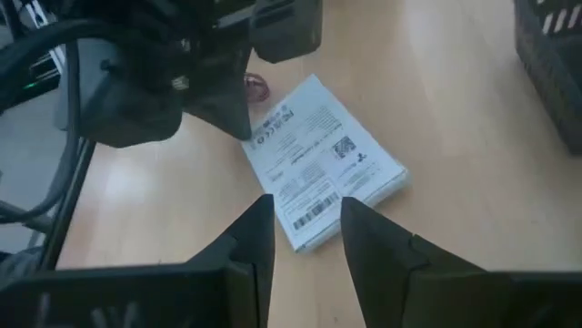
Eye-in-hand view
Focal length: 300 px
Prompt: is the black basket at (538, 50) left of my fingertips? Yes or no?
Response: No

Prompt: The barcode-printed packet at (320, 162) doesn't move. Which way, right or left, does the black basket at (538, 50) need to travel in the image to reach it?
Response: Left

Prompt: Relative to the photo, should the black basket at (538, 50) be pushed down or up so it arrives at the barcode-printed packet at (320, 162)?
Response: Down

